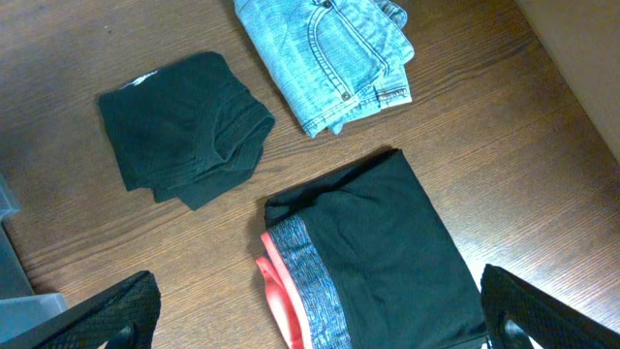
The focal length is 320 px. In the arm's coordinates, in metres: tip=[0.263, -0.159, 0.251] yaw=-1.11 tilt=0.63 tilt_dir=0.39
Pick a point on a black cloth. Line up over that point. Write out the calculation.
Black cloth: pixel (394, 265)
Spot straight below the gripper: (296, 252)
Offset right in the picture: about 0.105 m
Offset up in the picture: about -0.014 m
Picture right, in the arm's axes = (cos(yaw), sin(yaw)) = (cos(-1.11), sin(-1.11)) = (0.445, -0.896)
Picture up, in the arm's axes = (-sin(yaw), cos(yaw)) = (0.896, 0.445)
Move = offset right * picture right + offset up * picture up = 0.105 * (0.445, -0.896) + (-0.014) * (0.896, 0.445) = (0.034, -0.100) m
Target = tip + move = (0.263, -0.159) + (0.034, -0.100) = (0.297, -0.259) m
Distance to move = sqrt(0.034^2 + (-0.100)^2) = 0.106 m
Already lined up (within 0.02 m)? 0.106 >= 0.02, so no
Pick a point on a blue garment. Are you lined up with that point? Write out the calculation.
Blue garment: pixel (334, 47)
Spot straight below the gripper: (296, 252)
Offset right in the picture: about 0.040 m
Offset up in the picture: about 0.221 m
Picture right, in the arm's axes = (cos(yaw), sin(yaw)) = (cos(-1.11), sin(-1.11)) = (0.445, -0.896)
Picture up, in the arm's axes = (-sin(yaw), cos(yaw)) = (0.896, 0.445)
Move = offset right * picture right + offset up * picture up = 0.040 * (0.445, -0.896) + 0.221 * (0.896, 0.445) = (0.216, 0.063) m
Target = tip + move = (0.263, -0.159) + (0.216, 0.063) = (0.479, -0.096) m
Distance to move = sqrt(0.216^2 + 0.063^2) = 0.225 m
Lined up (within 0.02 m)? 0.225 >= 0.02, so no
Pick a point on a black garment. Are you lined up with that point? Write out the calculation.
Black garment: pixel (188, 122)
Spot straight below the gripper: (296, 252)
Offset right in the picture: about -0.117 m
Offset up in the picture: about 0.134 m
Picture right, in the arm's axes = (cos(yaw), sin(yaw)) = (cos(-1.11), sin(-1.11)) = (0.445, -0.896)
Picture up, in the arm's axes = (-sin(yaw), cos(yaw)) = (0.896, 0.445)
Move = offset right * picture right + offset up * picture up = -0.117 * (0.445, -0.896) + 0.134 * (0.896, 0.445) = (0.068, 0.164) m
Target = tip + move = (0.263, -0.159) + (0.068, 0.164) = (0.331, 0.005) m
Distance to move = sqrt(0.068^2 + 0.164^2) = 0.178 m
Lined up (within 0.02 m)? 0.178 >= 0.02, so no
